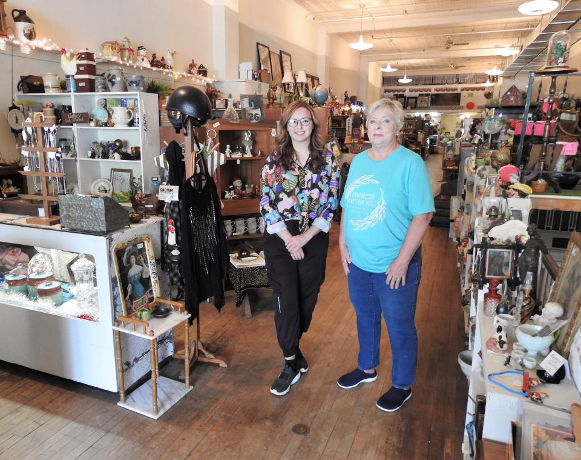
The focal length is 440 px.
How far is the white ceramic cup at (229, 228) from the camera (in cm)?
419.5
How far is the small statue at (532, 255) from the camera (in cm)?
185.2
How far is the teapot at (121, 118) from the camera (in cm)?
435.5
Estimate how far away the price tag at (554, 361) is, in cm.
131.8
